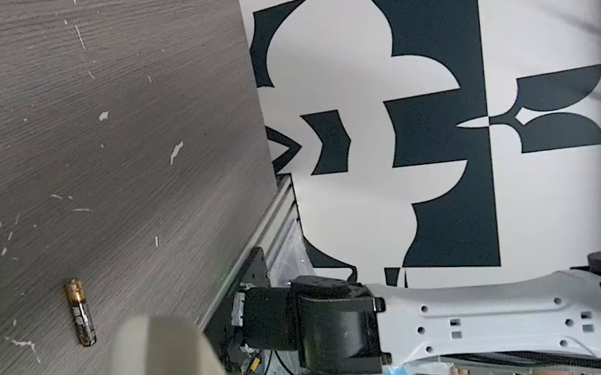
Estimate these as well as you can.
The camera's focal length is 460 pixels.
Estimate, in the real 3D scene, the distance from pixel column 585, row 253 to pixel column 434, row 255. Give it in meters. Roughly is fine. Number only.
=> 0.18
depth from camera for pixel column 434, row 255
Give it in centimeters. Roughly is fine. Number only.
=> 80
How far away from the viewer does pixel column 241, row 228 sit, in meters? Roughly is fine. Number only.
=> 0.58
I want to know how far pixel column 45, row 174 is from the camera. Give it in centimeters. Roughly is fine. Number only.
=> 26
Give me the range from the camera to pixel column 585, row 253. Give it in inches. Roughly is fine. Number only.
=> 30
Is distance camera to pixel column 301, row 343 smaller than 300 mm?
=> Nope
